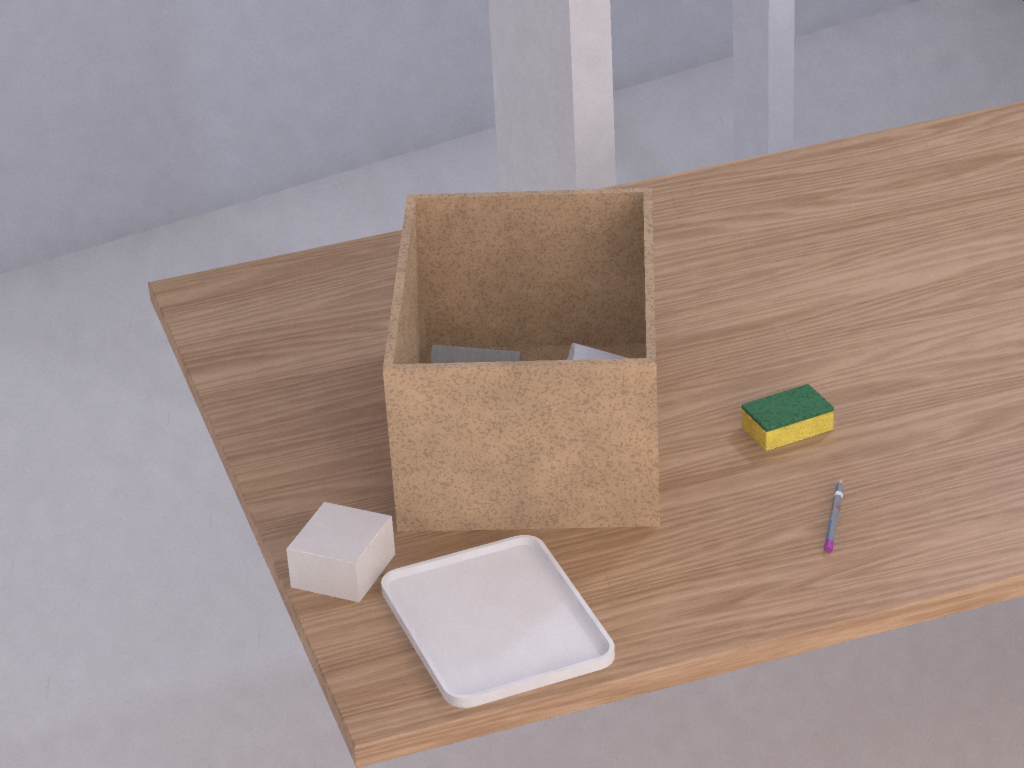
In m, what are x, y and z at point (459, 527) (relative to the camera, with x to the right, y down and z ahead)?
(-0.060, 0.164, 2.973)

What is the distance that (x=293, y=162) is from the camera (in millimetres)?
5466

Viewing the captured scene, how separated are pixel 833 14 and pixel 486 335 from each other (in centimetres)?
293.4

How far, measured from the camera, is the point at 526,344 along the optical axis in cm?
329.6

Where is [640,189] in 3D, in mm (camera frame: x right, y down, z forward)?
(157, -237, 3178)

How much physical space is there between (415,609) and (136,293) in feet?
7.961

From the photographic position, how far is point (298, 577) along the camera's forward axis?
2.887m

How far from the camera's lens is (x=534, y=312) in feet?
10.729

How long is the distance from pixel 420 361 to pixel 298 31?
2.252m

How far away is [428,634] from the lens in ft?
9.227

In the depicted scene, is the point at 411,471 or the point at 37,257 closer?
the point at 411,471

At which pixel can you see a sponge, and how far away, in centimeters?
[787,417], 307.7 centimeters

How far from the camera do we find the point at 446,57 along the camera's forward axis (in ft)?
18.158

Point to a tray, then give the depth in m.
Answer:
[496,621], 2.826 m

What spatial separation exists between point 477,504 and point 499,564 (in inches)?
3.22

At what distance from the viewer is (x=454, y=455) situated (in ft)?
9.579

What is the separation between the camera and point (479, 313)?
327.4 cm

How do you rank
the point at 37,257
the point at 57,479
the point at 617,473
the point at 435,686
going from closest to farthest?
the point at 435,686
the point at 617,473
the point at 57,479
the point at 37,257

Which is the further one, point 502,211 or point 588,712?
point 588,712
